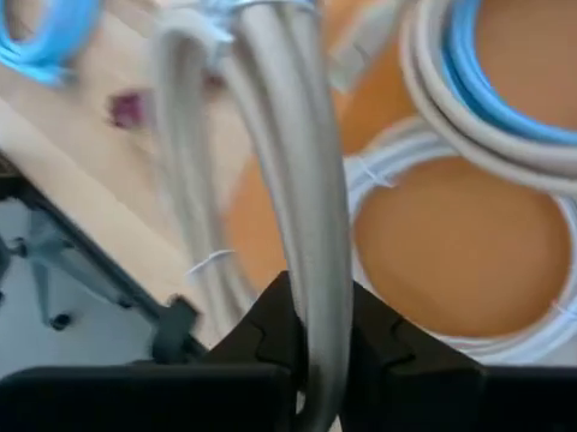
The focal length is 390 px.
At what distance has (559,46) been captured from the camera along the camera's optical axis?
0.19m

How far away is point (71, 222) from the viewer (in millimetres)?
318

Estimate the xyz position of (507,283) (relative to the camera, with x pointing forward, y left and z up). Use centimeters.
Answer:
(21.1, -11.7, -3.6)

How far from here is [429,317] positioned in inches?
8.93

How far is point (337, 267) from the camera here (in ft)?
0.23

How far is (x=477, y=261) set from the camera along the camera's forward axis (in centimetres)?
21.4

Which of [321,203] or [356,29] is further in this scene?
[356,29]

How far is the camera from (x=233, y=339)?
65 millimetres

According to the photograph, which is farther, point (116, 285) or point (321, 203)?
point (116, 285)

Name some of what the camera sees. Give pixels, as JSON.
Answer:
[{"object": "white coiled USB cable", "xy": [303, 180]}]

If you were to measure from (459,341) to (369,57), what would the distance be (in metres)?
0.17

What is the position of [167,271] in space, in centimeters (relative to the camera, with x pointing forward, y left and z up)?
(28.8, 9.1, -4.2)

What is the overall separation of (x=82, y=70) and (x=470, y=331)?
0.33 m

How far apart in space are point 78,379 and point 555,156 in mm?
189

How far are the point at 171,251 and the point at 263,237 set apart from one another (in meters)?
0.08

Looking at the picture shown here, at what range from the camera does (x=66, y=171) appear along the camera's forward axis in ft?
1.03

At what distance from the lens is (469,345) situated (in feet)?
0.70

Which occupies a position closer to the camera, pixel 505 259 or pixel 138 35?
pixel 505 259
